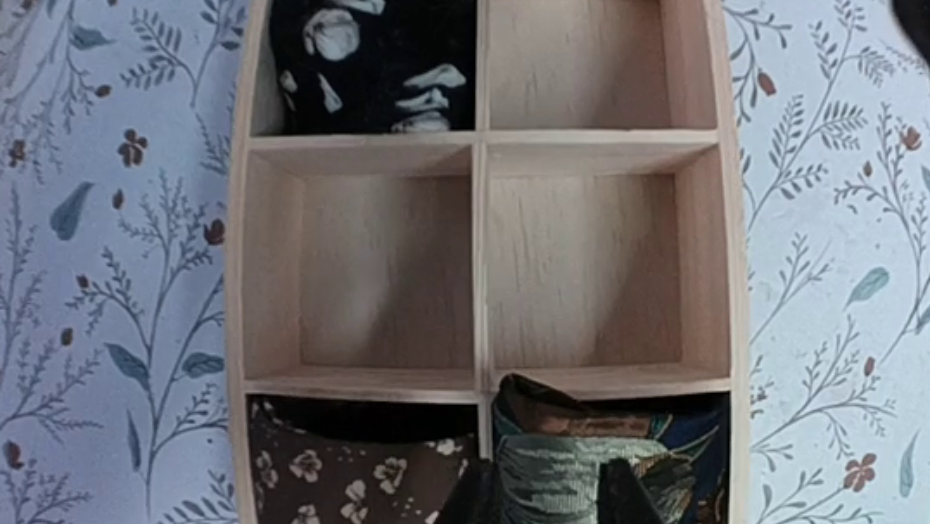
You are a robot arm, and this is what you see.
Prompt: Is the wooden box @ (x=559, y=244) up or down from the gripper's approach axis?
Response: down

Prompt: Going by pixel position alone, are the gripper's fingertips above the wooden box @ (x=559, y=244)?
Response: no

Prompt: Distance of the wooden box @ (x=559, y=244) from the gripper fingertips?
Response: 13.1 centimeters

